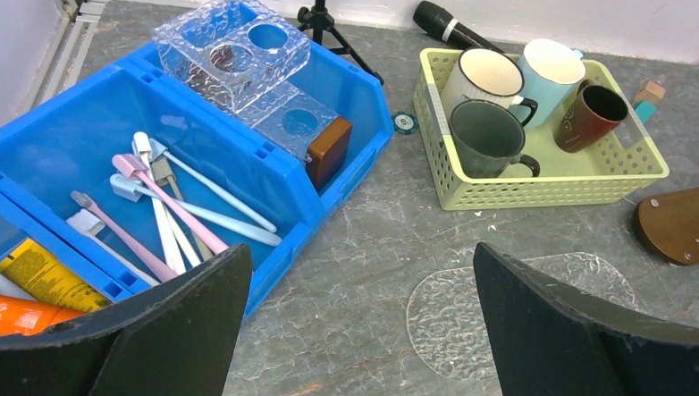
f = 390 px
distance camera to the surface at 482,364 (centimeters): 38.9
the surface at 506,384 vs the surface at 56,129 farther: surface at 56,129
the surface at 106,195 z distance from camera (centimeters): 41.7
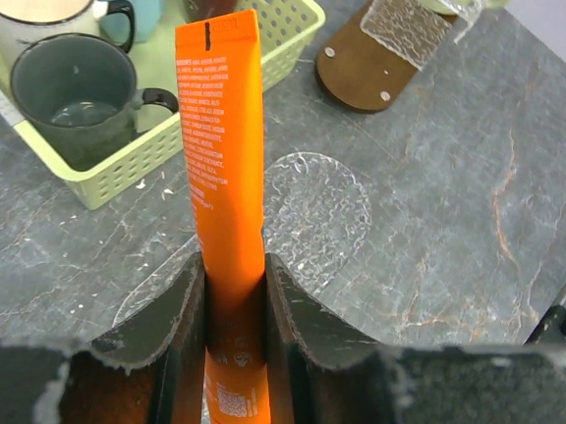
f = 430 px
distance camera to the surface at 224,0 (centimeters): 41.7
the surface at 331,132 vs the surface at 28,93 farther: surface at 331,132
the surface at 476,183 z distance from camera (centimeters): 50.2
